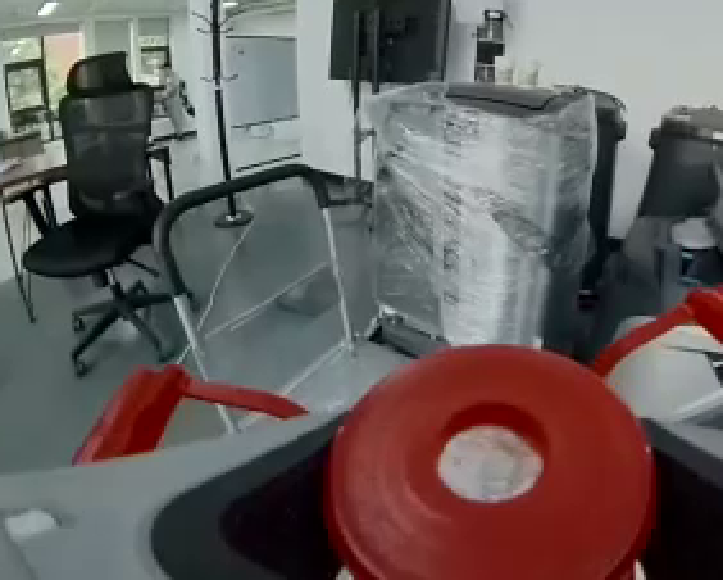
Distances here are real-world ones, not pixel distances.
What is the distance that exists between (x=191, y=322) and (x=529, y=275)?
0.857m

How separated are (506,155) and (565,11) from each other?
5.751ft

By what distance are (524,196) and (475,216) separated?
14.8 cm

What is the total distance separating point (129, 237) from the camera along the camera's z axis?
1.568m

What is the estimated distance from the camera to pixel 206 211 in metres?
3.293

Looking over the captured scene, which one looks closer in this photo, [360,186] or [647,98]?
[647,98]

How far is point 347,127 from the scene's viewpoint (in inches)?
131.54

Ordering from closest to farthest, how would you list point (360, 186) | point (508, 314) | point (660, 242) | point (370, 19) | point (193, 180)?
point (660, 242) < point (508, 314) < point (370, 19) < point (360, 186) < point (193, 180)

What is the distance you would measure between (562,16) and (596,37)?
0.829ft

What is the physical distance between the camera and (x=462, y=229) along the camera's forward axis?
1052 millimetres

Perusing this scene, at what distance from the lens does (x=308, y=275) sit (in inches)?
45.36

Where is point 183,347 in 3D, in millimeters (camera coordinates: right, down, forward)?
(-797, 262, 1787)

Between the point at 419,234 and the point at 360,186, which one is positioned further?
the point at 360,186

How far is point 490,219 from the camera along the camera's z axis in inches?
39.03

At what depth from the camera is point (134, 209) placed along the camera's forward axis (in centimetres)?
160.3

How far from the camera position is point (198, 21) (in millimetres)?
2699

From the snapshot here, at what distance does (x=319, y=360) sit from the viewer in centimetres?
134.8

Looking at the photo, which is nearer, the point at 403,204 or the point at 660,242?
the point at 660,242

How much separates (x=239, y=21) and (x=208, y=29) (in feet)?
15.012

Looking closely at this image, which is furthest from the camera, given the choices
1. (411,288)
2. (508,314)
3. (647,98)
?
(647,98)

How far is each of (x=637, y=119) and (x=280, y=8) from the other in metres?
5.849

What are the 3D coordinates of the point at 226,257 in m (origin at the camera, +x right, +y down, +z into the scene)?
(-0.857, -0.189, 2.547)

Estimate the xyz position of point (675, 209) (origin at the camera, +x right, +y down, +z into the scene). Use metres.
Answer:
(1.247, -0.301, 1.189)
